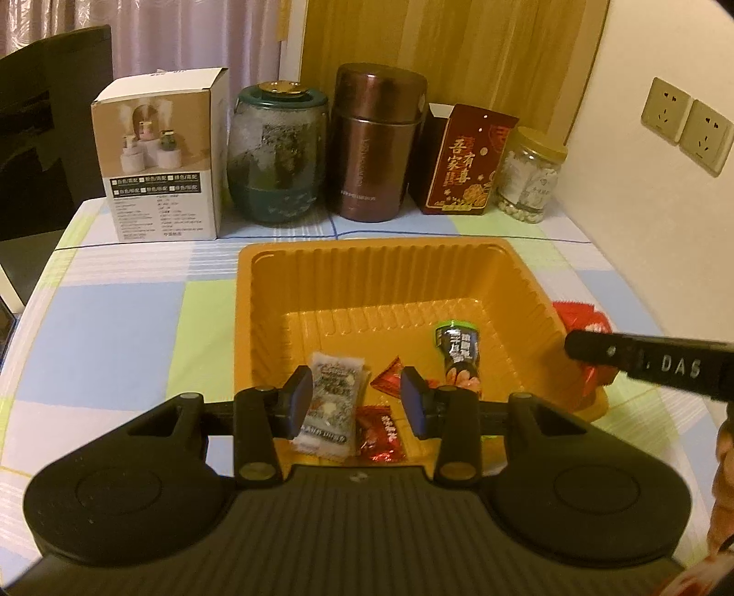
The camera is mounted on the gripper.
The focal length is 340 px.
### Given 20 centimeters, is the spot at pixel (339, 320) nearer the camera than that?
no

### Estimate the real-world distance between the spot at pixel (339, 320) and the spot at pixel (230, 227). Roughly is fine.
around 19 centimeters

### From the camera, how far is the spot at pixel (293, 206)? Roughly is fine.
around 39 centimeters

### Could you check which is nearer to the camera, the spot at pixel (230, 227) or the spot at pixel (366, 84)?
the spot at pixel (366, 84)

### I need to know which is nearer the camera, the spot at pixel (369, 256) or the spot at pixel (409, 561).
the spot at pixel (409, 561)

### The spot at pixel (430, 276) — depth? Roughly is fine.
around 34 centimeters

